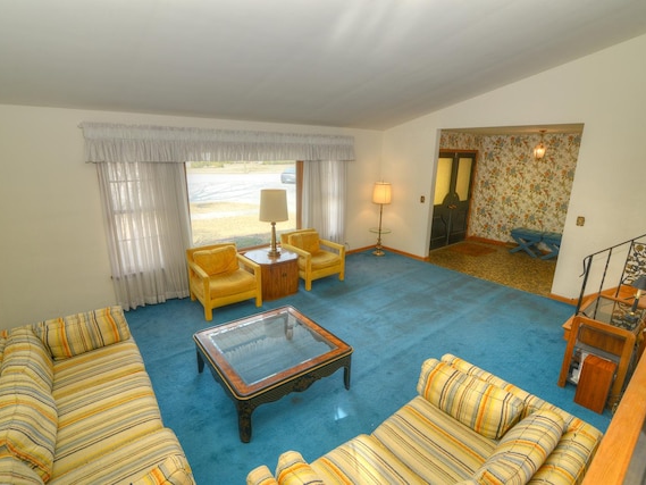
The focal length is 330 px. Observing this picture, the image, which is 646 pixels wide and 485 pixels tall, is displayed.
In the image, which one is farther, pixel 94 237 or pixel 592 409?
pixel 94 237

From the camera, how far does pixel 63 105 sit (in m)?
3.16

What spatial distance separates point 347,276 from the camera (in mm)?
5155

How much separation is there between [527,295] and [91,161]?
216 inches

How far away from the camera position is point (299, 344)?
275cm

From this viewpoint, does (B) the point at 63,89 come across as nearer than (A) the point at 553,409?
No

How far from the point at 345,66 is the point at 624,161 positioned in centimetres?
324

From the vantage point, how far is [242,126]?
442 centimetres

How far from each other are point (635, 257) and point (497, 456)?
3698 millimetres

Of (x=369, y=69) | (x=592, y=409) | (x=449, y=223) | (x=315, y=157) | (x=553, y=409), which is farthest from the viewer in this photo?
(x=449, y=223)

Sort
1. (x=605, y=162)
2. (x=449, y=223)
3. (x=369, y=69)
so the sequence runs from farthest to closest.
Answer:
(x=449, y=223) > (x=605, y=162) > (x=369, y=69)

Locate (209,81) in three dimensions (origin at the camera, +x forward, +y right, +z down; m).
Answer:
(2.95, -1.01, -1.43)

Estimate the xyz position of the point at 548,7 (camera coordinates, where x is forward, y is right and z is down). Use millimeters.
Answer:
(2507, 1694, -1764)

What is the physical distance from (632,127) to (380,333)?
3.45 meters

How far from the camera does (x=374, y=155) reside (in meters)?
6.18

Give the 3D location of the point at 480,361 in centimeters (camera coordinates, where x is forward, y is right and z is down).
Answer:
(309, 146, 110)

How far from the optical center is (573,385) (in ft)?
9.05

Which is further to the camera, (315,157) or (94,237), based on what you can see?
(315,157)

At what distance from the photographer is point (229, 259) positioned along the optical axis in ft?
13.9

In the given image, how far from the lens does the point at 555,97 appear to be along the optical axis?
4.01 m

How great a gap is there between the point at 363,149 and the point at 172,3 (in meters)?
4.40

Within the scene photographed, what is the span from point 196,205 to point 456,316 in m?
3.63

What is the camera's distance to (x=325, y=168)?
5.49 m
